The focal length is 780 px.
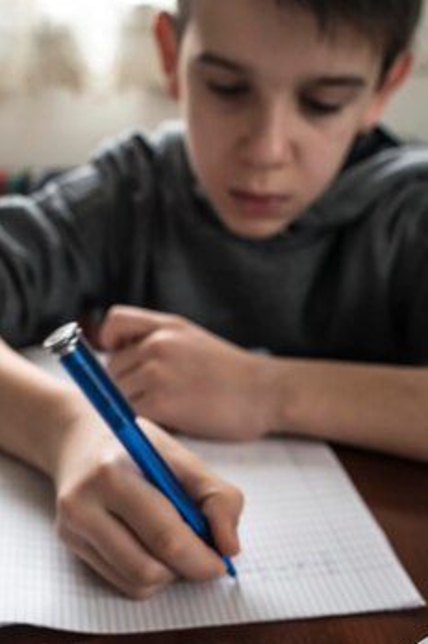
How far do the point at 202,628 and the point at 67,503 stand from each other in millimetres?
105

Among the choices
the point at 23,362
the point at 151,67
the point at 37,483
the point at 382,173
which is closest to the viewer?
the point at 37,483

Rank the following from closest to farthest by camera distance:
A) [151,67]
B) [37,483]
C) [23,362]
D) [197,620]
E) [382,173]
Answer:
[197,620], [37,483], [23,362], [382,173], [151,67]

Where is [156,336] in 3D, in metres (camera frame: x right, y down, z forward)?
(-0.05, 0.01, 0.62)

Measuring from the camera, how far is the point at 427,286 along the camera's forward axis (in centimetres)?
78

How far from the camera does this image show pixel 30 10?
123cm

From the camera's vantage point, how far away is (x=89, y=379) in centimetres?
40

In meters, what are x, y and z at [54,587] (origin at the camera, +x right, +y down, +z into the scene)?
(-0.09, 0.15, 0.42)

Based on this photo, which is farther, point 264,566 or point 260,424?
point 260,424

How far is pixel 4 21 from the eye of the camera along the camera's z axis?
48.4 inches

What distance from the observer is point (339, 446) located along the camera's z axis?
0.60 metres

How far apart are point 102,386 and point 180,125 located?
0.58 m

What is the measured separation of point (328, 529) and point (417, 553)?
0.05 metres

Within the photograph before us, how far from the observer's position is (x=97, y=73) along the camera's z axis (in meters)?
1.28

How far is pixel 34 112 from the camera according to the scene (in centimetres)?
135

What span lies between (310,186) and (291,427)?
25cm

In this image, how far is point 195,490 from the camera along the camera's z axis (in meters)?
0.46

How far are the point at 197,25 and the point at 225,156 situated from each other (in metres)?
0.11

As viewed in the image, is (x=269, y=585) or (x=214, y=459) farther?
(x=214, y=459)

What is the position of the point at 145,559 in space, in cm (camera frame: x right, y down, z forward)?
(-4, 13, 42)

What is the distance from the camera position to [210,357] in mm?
615

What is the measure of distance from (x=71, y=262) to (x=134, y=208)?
100 mm

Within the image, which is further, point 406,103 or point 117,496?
point 406,103
